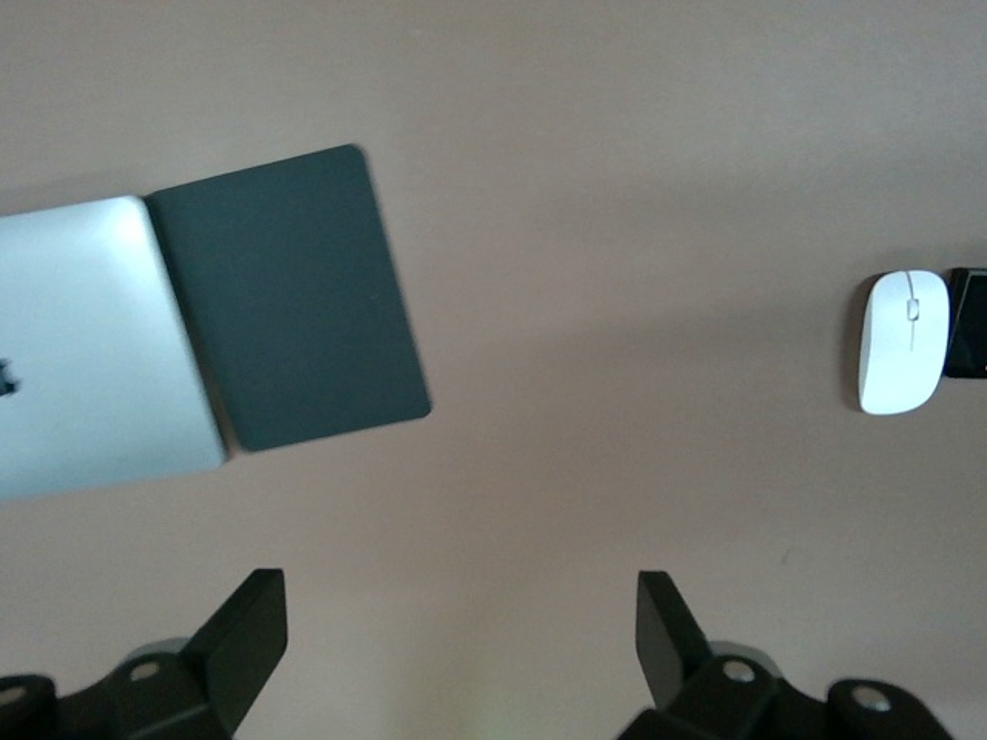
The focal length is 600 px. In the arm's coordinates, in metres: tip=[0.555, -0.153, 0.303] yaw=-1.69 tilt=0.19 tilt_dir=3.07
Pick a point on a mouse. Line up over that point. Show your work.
Mouse: pixel (906, 316)
Where the gripper would land: (480, 349)
Gap right in the image: about 0.313 m
Gap up in the image: about 0.023 m
Image right, in the arm's axes = (cos(yaw), sin(yaw)) = (cos(-1.69), sin(-1.69)) = (-0.119, -0.993)
Image up, in the arm's axes = (-sin(yaw), cos(yaw)) = (0.993, -0.119)
Move = gap right * image right + gap up * image up = 0.313 * (-0.119, -0.993) + 0.023 * (0.993, -0.119) = (-0.014, -0.314) m
Target = tip + move = (0.555, -0.153) + (-0.014, -0.314) = (0.541, -0.467) m
Distance to move = sqrt((-0.014)^2 + (-0.314)^2) = 0.314 m
Lined up before moving (within 0.02 m)? 0.314 >= 0.02, so no
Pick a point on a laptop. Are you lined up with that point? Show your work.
Laptop: pixel (104, 404)
Where the gripper would land: (480, 349)
Gap right in the image: about -0.291 m
Gap up in the image: about -0.034 m
Image right, in the arm's axes = (cos(yaw), sin(yaw)) = (cos(-1.69), sin(-1.69)) = (-0.119, -0.993)
Image up, in the arm's axes = (-sin(yaw), cos(yaw)) = (0.993, -0.119)
Move = gap right * image right + gap up * image up = -0.291 * (-0.119, -0.993) + (-0.034) * (0.993, -0.119) = (0.001, 0.293) m
Target = tip + move = (0.555, -0.153) + (0.001, 0.293) = (0.556, 0.140) m
Distance to move = sqrt(0.001^2 + 0.293^2) = 0.293 m
Lined up (within 0.02 m)? 0.293 >= 0.02, so no
